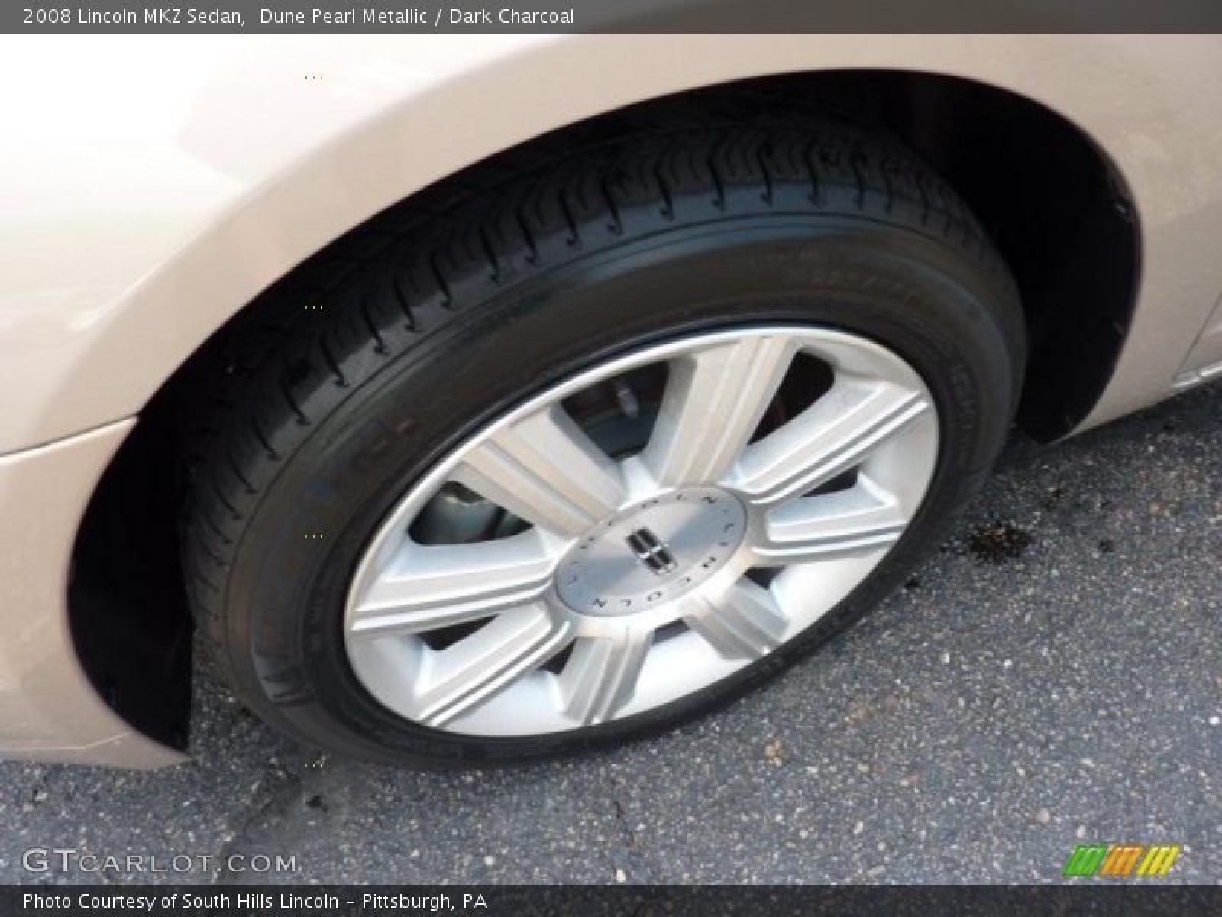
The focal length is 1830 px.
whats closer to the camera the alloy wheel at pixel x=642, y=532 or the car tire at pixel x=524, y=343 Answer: the car tire
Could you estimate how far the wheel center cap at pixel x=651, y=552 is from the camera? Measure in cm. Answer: around 136.8 cm
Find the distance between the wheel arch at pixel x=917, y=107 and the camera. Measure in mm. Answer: around 1349 mm
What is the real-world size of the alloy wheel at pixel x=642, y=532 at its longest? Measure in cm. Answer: around 46.9 cm
